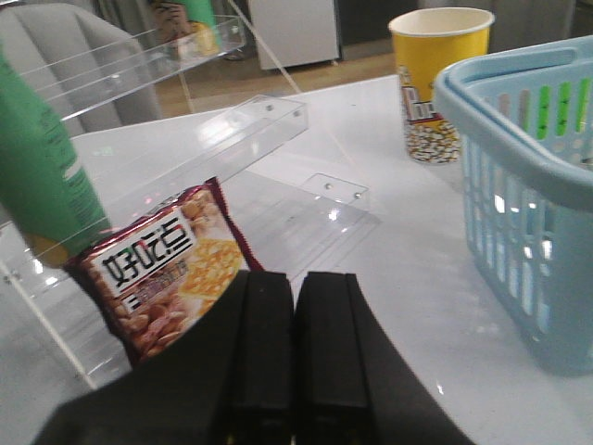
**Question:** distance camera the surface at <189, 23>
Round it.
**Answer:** The surface at <189, 23> sits about 47 cm away.

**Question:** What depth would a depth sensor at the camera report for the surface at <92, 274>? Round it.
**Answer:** The depth is 34 cm.

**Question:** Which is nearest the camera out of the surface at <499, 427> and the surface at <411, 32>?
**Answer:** It looks like the surface at <499, 427> is nearer.

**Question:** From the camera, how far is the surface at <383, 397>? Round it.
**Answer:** 7 cm, roughly.

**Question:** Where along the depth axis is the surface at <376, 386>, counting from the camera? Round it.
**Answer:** About 7 cm.

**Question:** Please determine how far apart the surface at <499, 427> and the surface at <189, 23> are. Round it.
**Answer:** It comes to 45 cm.

